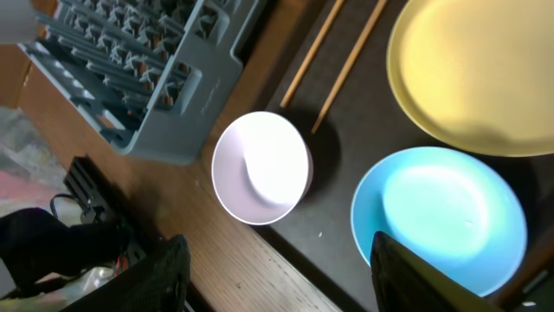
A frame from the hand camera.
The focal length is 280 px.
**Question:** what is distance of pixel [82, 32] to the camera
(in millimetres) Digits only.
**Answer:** 552

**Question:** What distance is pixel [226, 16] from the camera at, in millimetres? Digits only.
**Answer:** 317

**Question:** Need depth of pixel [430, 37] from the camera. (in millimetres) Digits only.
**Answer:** 269

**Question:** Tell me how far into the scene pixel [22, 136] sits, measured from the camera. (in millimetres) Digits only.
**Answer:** 744

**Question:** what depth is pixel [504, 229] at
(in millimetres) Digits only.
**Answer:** 205

